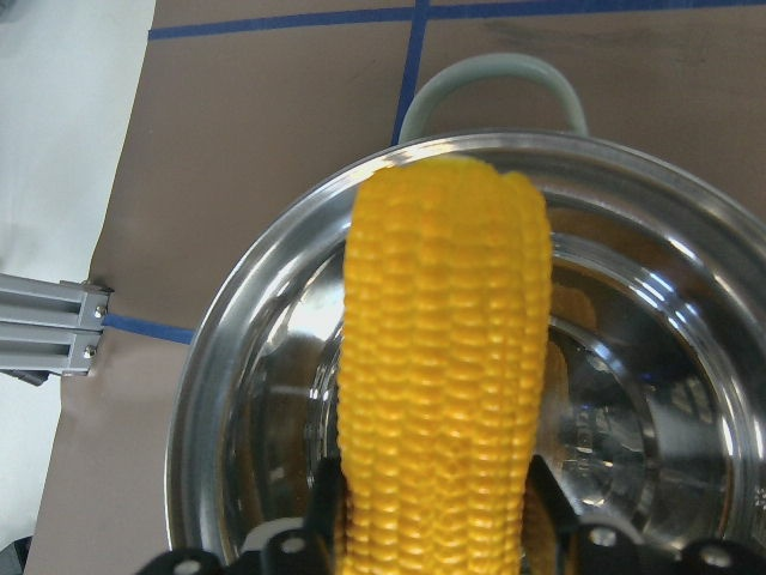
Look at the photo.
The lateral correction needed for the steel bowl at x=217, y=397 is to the left.
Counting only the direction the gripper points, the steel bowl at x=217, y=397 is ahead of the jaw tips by 0.076 metres.
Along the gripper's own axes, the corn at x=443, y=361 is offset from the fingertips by 0.001 metres to the right, 0.043 metres up and 0.024 metres back.
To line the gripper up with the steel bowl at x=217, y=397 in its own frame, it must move 0.004 metres up.
